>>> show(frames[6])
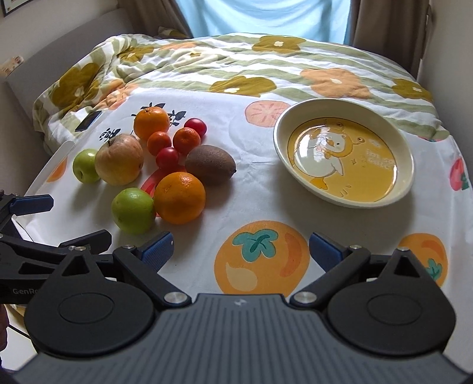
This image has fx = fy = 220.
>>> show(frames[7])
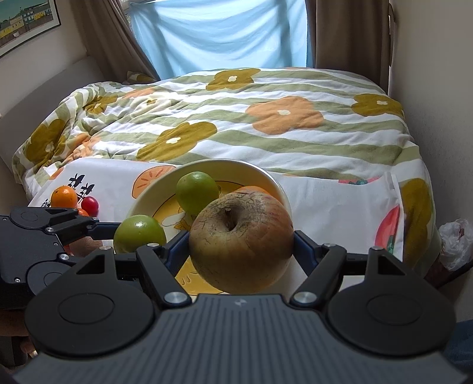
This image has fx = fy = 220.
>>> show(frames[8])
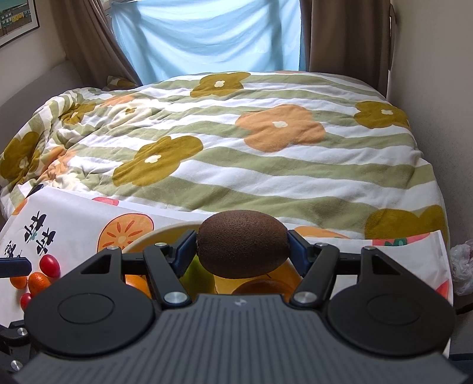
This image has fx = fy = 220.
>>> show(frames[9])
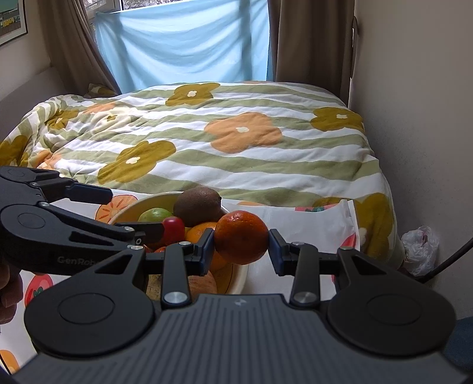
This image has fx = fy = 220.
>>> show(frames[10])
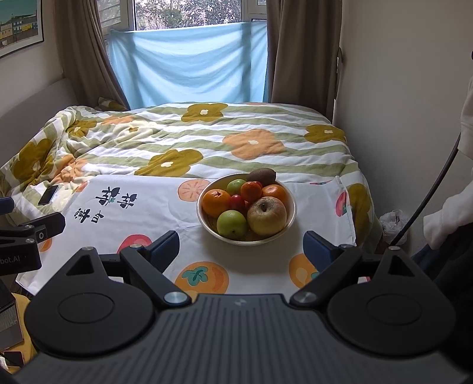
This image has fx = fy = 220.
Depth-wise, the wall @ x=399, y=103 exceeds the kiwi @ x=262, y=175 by 260 mm.
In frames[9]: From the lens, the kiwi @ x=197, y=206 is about 251 mm away.
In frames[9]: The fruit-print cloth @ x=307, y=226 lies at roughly 287 mm from the camera.
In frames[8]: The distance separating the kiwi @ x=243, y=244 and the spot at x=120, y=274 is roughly 72 mm.
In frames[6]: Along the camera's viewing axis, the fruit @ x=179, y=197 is 218 mm out.
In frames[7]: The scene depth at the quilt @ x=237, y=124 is 758 mm.
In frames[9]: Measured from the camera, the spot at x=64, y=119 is 989 mm away.
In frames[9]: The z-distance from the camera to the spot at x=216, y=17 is 1130 mm.
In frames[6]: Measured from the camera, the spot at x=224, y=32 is 1408 mm away.
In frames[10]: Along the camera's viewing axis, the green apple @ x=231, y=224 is 381 mm out.
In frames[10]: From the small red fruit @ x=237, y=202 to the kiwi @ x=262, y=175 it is 94 mm.
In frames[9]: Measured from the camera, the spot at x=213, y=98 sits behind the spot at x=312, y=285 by 956 mm.
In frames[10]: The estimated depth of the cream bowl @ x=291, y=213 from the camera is 425 mm.
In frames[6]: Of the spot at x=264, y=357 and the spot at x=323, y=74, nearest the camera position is the spot at x=264, y=357.
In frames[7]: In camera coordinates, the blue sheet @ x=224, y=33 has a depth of 1265 mm.
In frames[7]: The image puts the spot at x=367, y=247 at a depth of 207 mm.
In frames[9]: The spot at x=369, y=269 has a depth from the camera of 72 mm.
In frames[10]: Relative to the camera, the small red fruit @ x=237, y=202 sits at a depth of 415 mm.
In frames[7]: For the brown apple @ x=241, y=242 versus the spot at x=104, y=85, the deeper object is the spot at x=104, y=85.
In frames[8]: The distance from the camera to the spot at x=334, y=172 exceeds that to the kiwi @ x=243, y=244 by 395 mm.
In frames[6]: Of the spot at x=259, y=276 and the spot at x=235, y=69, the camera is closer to the spot at x=259, y=276.
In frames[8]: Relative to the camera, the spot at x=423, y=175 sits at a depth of 422 mm.
